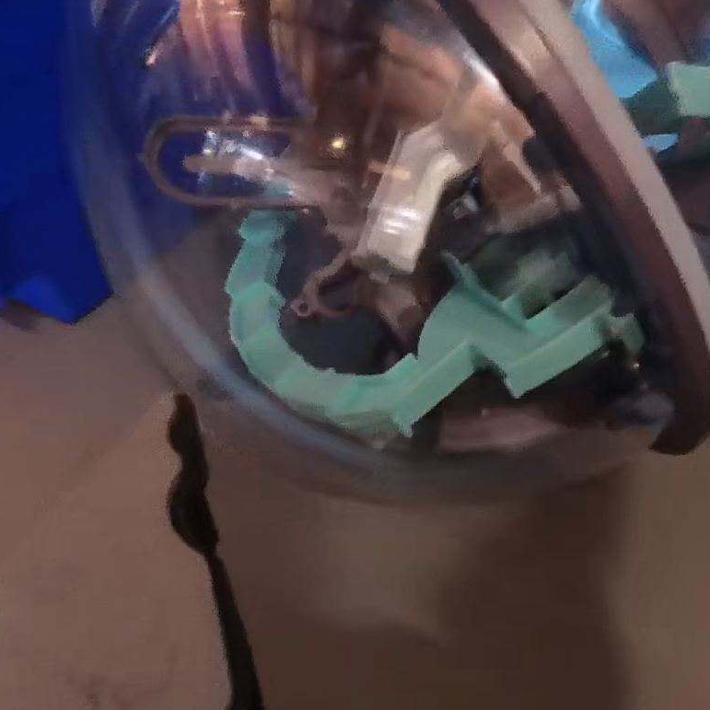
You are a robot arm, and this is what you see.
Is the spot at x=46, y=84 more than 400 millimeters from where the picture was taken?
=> No
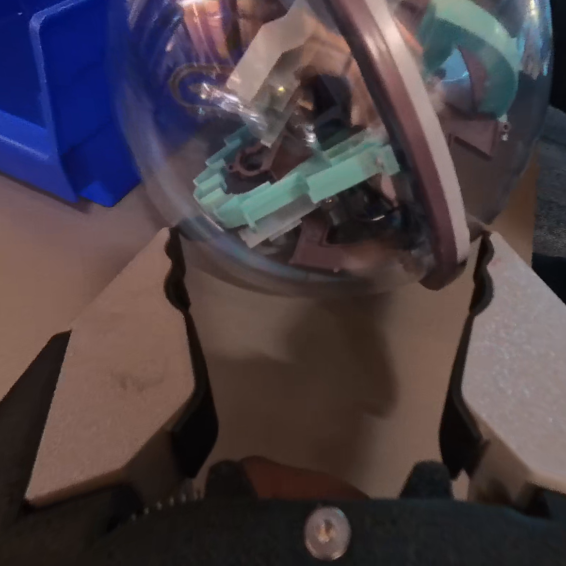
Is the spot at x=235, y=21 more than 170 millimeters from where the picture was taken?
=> No
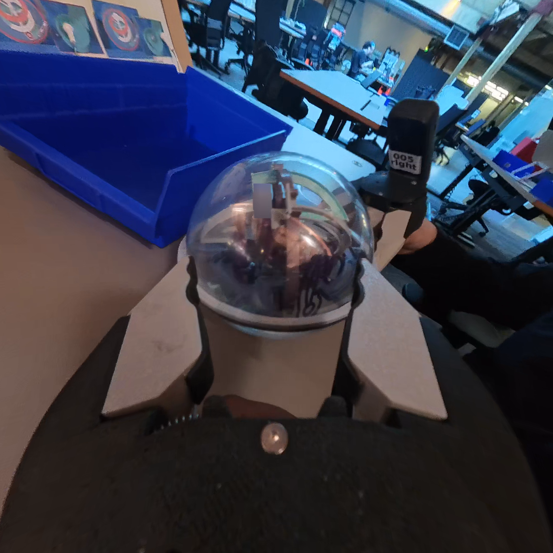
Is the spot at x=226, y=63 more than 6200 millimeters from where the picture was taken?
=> No
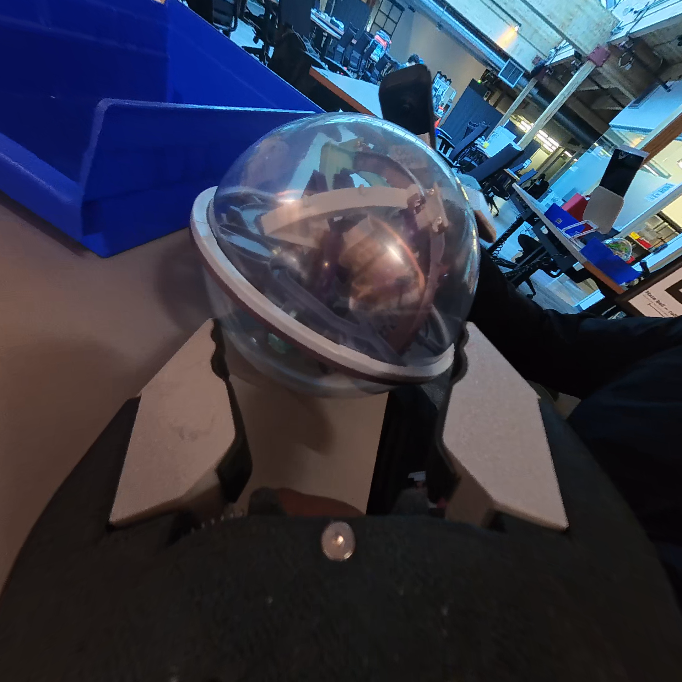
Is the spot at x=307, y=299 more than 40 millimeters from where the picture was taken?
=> Yes
